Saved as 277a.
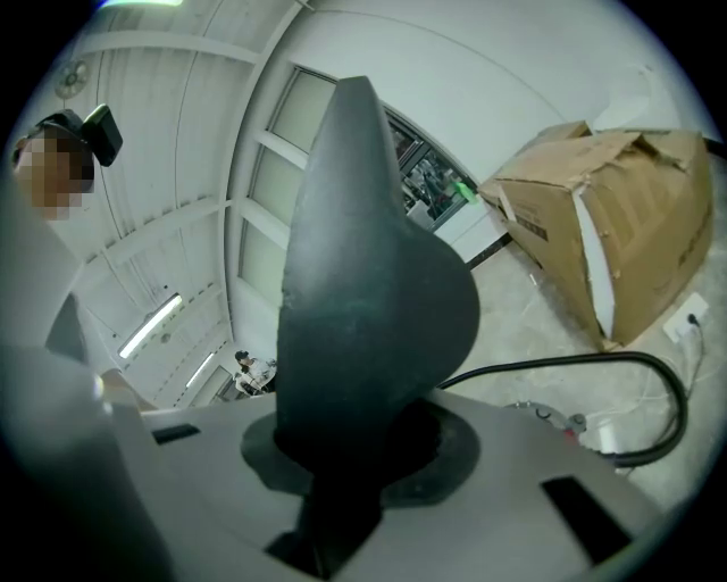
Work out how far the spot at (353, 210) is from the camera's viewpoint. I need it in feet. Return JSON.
{"answer_ft": 0.2}

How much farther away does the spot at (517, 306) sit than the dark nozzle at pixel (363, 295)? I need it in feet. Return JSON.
{"answer_ft": 2.5}

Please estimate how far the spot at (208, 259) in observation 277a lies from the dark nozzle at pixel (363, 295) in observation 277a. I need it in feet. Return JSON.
{"answer_ft": 11.3}

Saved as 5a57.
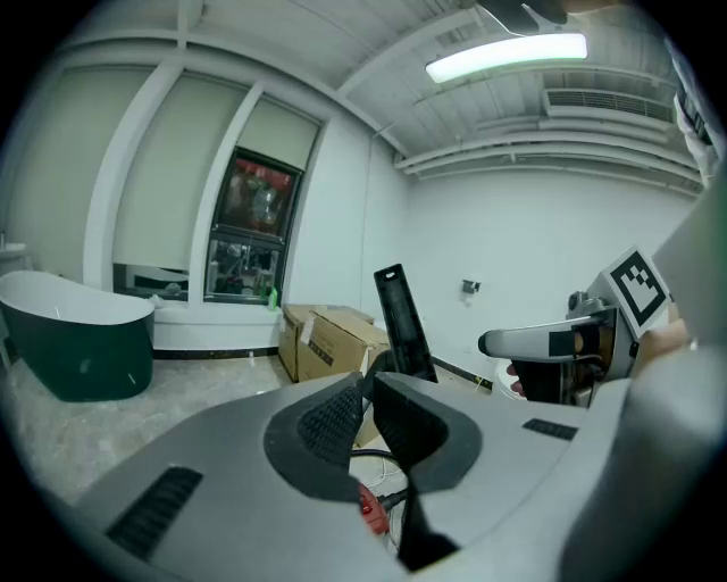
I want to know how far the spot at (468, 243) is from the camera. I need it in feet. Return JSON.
{"answer_ft": 5.9}

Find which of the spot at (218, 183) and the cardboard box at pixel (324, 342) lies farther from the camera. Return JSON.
{"answer": "spot at (218, 183)"}

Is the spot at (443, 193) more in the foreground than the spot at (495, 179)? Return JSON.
{"answer": false}

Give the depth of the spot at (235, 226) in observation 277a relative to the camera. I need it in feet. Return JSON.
{"answer_ft": 6.7}

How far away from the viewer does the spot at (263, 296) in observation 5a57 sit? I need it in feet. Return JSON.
{"answer_ft": 5.3}

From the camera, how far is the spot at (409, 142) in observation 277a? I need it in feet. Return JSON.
{"answer_ft": 3.9}

